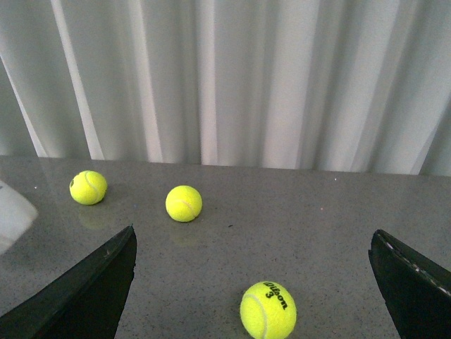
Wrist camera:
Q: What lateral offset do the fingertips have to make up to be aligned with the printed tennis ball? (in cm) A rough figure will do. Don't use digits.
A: right by four centimetres
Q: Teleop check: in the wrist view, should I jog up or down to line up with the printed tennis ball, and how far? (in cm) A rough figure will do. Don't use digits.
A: down by twenty-one centimetres
